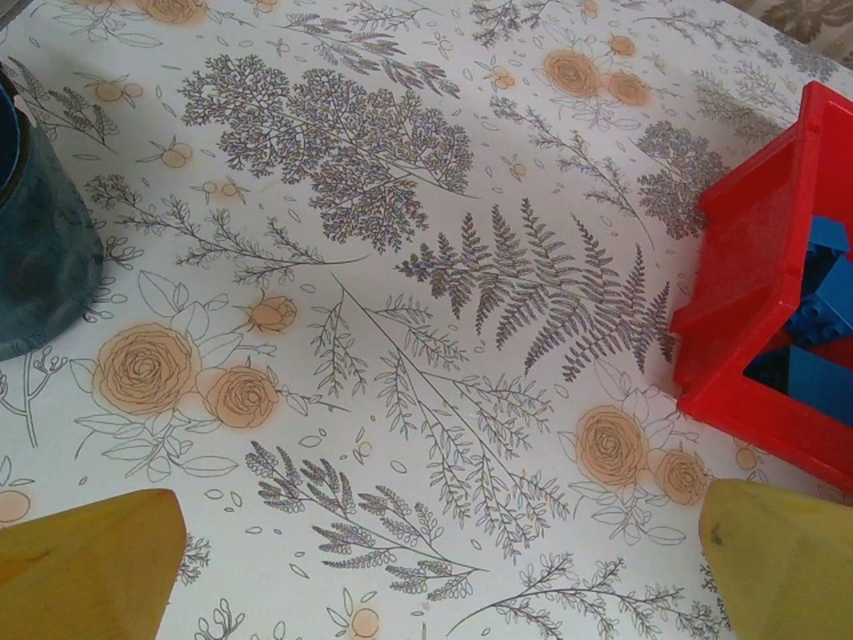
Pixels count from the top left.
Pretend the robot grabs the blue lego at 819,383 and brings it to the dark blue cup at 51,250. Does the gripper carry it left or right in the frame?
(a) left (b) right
(a)

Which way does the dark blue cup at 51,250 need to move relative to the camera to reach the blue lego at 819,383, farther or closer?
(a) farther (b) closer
(a)

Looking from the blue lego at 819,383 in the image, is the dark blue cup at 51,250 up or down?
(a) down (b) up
(b)

